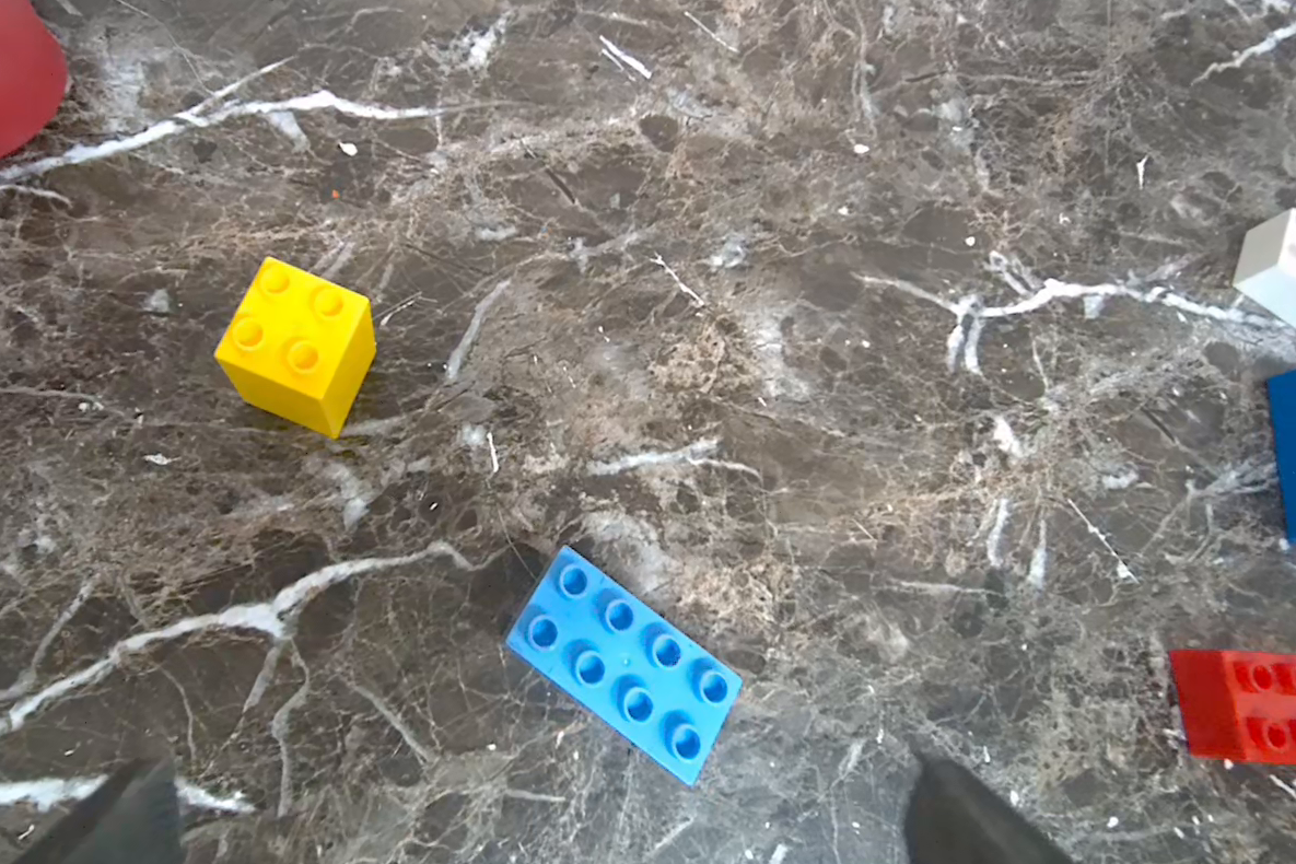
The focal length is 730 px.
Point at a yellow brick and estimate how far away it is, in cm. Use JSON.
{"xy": [299, 342], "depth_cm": 19.9}
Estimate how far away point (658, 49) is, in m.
0.30
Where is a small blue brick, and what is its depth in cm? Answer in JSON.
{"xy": [597, 643], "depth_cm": 21.0}
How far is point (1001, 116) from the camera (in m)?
0.32
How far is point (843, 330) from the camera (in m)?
0.28
